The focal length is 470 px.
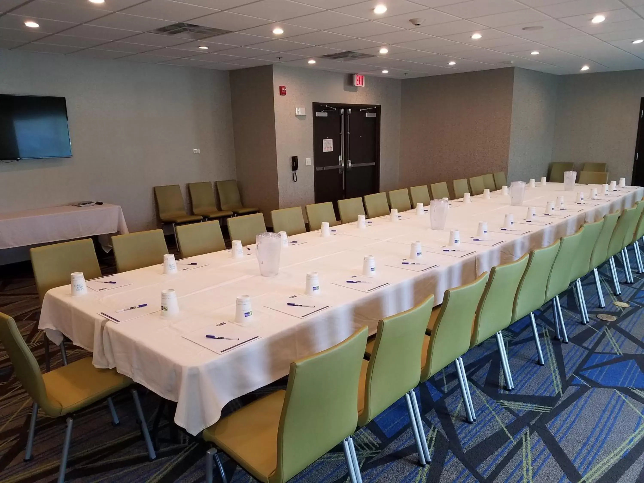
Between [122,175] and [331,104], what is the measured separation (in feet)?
13.5

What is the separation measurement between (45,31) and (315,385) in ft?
17.9

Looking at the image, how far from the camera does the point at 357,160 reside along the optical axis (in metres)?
10.2

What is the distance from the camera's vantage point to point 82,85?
7070 millimetres

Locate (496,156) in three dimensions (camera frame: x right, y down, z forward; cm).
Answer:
(355, -173, 958)

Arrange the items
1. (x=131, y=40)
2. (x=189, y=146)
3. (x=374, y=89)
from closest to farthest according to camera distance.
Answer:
(x=131, y=40) → (x=189, y=146) → (x=374, y=89)

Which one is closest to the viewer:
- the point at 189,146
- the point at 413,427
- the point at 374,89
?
the point at 413,427

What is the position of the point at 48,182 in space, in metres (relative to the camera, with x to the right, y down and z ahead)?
(-3.99, -0.86, 6.90)

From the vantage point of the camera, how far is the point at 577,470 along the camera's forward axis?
2.59 meters

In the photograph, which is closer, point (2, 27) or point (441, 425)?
point (441, 425)

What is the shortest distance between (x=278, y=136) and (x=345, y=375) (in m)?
6.88

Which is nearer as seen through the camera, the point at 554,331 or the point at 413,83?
the point at 554,331

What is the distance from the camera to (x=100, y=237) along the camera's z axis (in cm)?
734

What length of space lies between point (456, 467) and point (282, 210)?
3.30 metres

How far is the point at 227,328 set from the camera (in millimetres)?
2438

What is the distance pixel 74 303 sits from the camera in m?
2.87

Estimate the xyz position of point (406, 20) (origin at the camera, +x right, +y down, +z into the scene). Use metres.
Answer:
(0.92, -2.40, 5.11)

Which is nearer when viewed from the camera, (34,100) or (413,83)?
(34,100)

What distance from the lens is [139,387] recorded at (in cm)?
309

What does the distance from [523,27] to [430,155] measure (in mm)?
5083

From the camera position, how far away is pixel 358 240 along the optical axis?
440 cm

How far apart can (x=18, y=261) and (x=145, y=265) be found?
405 cm

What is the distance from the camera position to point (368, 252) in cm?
395
